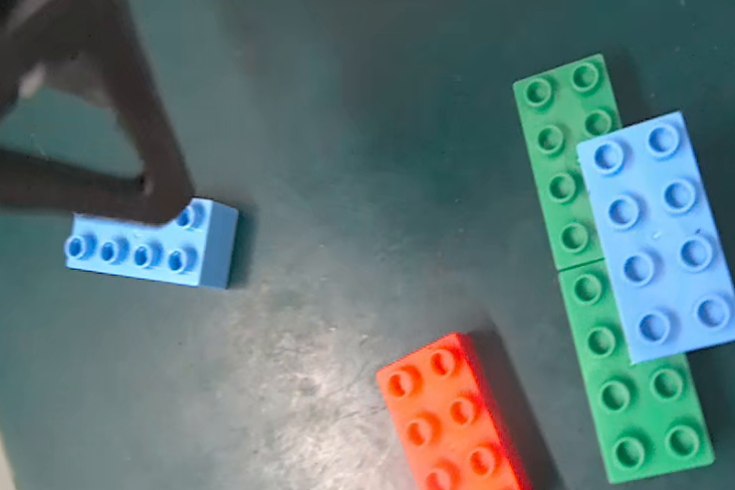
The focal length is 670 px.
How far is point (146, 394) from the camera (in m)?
0.28
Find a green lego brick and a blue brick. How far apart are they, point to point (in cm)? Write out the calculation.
Green lego brick: pixel (568, 106), depth ~ 23.5 cm
Blue brick: pixel (674, 289), depth ~ 19.8 cm
Gap across the image ~ 6.2 cm
Depth gap = 23.5 - 19.8 = 3.7 cm
Straight-line distance = sqrt(gap across the image**2 + depth gap**2) = sqrt(6.2**2 + 3.7**2) = 7.2 cm
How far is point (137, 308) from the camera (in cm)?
28.9
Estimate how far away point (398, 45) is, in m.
0.28
